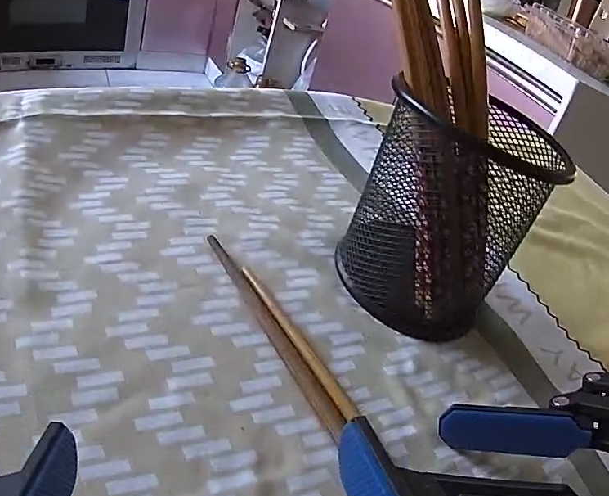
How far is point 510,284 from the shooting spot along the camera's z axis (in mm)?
290

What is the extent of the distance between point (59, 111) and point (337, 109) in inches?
8.30

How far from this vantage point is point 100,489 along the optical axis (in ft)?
0.422

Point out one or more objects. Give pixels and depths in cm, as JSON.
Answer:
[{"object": "table", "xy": [39, 259], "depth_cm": 19.1}]

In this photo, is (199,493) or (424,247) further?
(424,247)

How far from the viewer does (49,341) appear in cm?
16.3

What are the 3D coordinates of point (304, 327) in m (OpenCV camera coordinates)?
(0.000, 0.033, 0.210)

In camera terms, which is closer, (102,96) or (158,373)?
(158,373)

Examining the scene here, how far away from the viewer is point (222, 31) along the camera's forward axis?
2.197m

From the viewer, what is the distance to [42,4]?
1.854 metres

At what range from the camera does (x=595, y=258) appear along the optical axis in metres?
0.368

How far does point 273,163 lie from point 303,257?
0.288ft

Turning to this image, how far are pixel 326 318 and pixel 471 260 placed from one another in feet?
0.222

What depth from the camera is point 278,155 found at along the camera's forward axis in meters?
0.319

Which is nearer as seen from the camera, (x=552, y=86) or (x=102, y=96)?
(x=102, y=96)

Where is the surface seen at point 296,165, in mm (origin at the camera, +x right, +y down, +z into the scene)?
(-4, -52, 318)

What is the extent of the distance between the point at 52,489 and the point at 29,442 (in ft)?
0.186

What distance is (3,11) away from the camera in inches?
70.14
